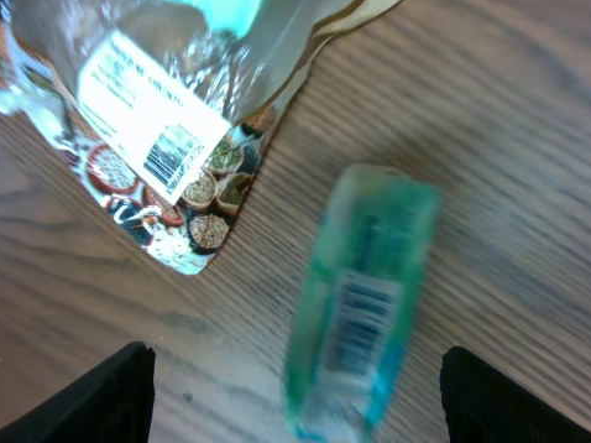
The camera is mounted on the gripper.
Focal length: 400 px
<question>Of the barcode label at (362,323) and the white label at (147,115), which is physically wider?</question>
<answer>the white label</answer>
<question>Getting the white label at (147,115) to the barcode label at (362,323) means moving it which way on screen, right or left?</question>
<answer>right</answer>
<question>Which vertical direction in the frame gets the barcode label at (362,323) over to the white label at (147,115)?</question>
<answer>up</answer>
